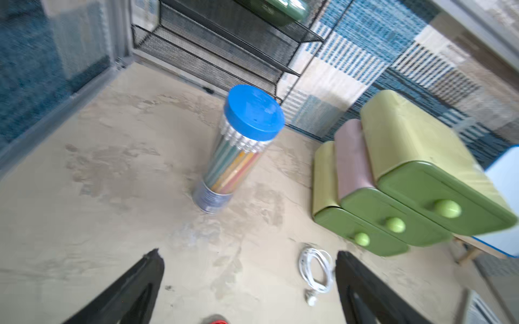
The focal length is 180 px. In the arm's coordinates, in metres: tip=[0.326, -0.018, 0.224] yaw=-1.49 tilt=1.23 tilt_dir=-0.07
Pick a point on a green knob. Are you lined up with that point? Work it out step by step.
Green knob: at (447, 208)
Going straight down, the gripper lands at: (187, 303)
Gap right in the picture ~ 0.315 m
Gap up in the picture ~ 0.097 m
Picture right, in the arm's axes = (cos(yaw), sin(yaw)) = (cos(-1.49), sin(-1.49)) = (0.081, -0.997)
Picture up, in the arm's axes = (-sin(yaw), cos(yaw)) = (0.997, 0.081)
Move = gap right * picture right + gap up * picture up = 0.315 * (0.081, -0.997) + 0.097 * (0.997, 0.081) = (0.122, -0.306) m
Target = tip + move = (0.326, -0.018) + (0.122, -0.306) = (0.448, -0.324) m
Distance to move = sqrt(0.122**2 + (-0.306)**2) = 0.329 m
Lined up (within 0.02 m)? 0.329 >= 0.02, so no
